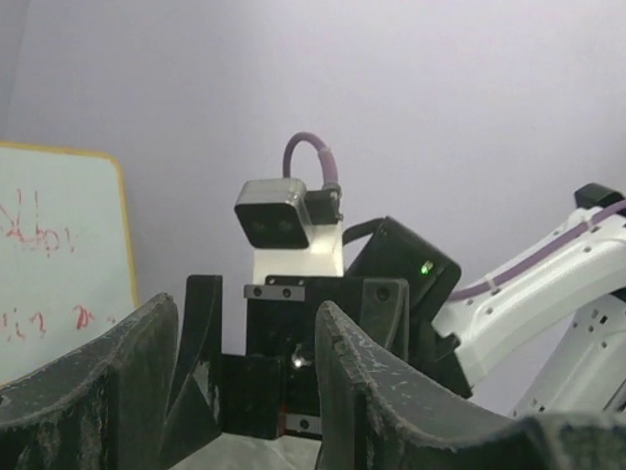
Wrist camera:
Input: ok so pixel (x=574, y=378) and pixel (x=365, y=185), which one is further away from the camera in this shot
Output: pixel (x=365, y=185)
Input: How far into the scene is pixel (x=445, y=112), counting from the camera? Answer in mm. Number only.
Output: 756
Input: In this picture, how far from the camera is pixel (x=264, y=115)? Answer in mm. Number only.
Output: 753
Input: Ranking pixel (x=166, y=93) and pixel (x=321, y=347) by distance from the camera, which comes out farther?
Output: pixel (x=166, y=93)
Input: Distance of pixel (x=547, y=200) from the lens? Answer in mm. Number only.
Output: 790
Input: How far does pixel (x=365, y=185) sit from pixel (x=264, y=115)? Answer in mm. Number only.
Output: 173
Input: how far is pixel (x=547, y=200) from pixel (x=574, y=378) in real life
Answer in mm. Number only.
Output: 352
